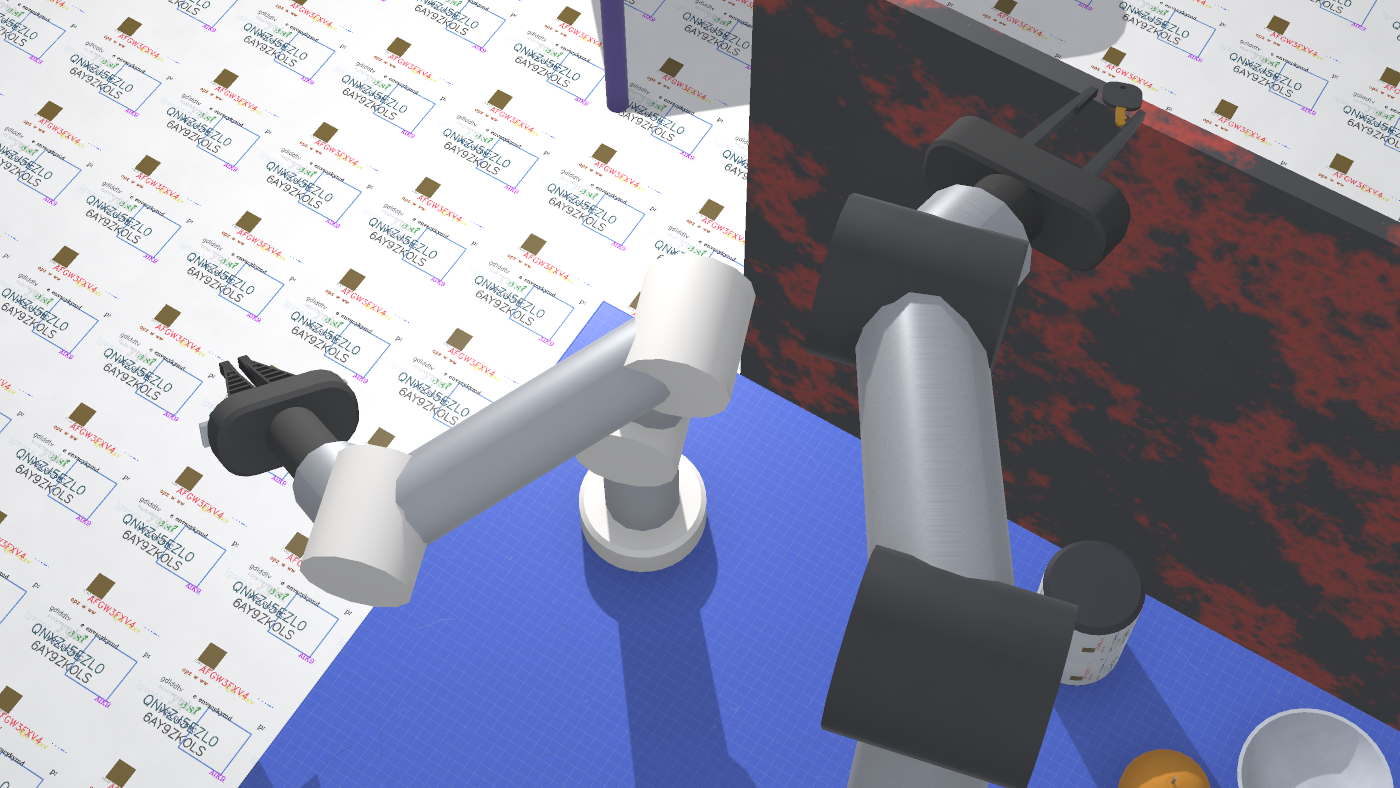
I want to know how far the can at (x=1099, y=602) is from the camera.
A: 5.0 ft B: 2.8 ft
A

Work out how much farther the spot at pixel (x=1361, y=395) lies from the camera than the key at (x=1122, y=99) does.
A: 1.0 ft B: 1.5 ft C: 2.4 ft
A

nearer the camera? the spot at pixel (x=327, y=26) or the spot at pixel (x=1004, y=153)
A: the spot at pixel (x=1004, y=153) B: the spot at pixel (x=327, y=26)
A

